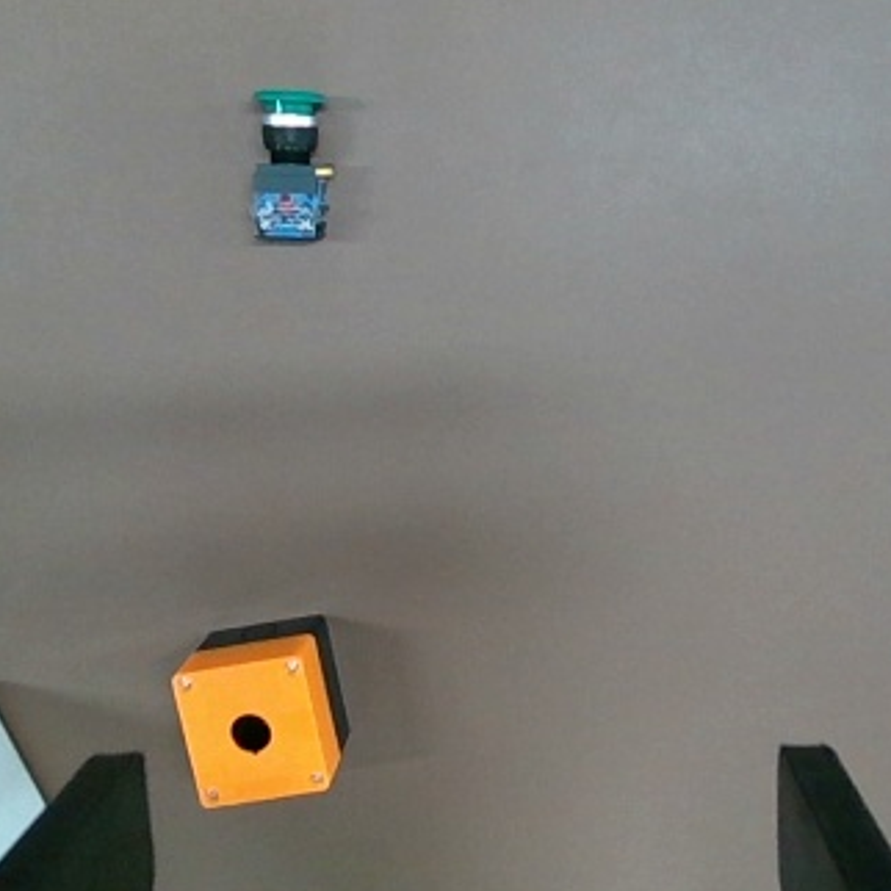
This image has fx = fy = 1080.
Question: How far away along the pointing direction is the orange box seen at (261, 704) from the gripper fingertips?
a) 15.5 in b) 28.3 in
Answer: a)

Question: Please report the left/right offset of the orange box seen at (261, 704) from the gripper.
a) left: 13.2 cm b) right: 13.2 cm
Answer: a)

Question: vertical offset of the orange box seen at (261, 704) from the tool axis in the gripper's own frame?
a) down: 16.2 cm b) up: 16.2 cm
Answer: a)

